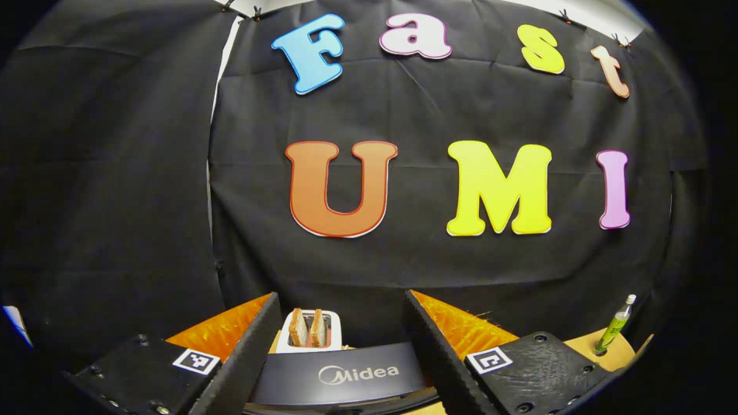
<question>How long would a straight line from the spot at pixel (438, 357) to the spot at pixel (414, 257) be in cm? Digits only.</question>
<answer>63.7</answer>
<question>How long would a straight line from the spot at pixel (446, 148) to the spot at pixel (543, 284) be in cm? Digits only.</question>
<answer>60.7</answer>
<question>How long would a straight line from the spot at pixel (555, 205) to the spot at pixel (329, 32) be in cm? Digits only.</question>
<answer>101.6</answer>
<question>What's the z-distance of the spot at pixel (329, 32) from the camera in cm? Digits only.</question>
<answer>66.0</answer>
